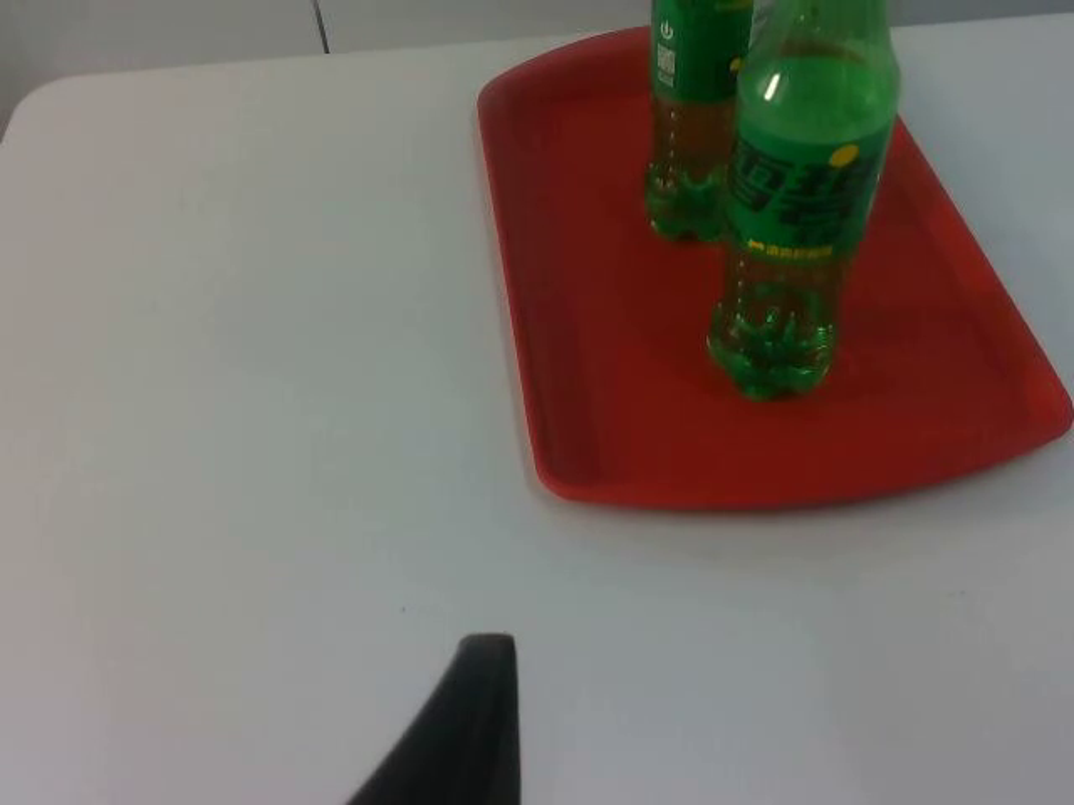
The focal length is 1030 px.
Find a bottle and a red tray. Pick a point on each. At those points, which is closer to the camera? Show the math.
Bottle: at (818, 83), depth ≈ 38.5 cm
Red tray: at (942, 389), depth ≈ 51.0 cm
Compare the depths: 38.5 < 51.0
Closer to the camera: bottle
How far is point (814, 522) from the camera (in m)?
0.47
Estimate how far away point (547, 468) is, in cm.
47.4
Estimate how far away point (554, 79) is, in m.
0.67
